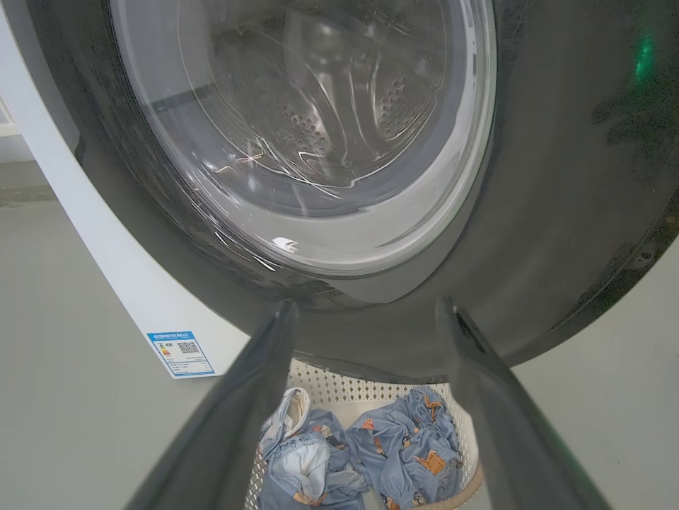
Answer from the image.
### If I'm looking through this camera, how far away is the spot at [187, 367] in inches? Just the number.
23

### Is the spot at [353, 428] nearer to the camera than the spot at [674, 275], or the other way round?
spot at [353, 428]

### Which of these is closer to the viewer: the spot at [42, 317] or the spot at [10, 238]?
spot at [42, 317]

### Camera distance of the spot at [596, 396] in inches? Just the number.
20

### How far from the camera would you say the spot at [349, 430] is in inches? Just the number.
19

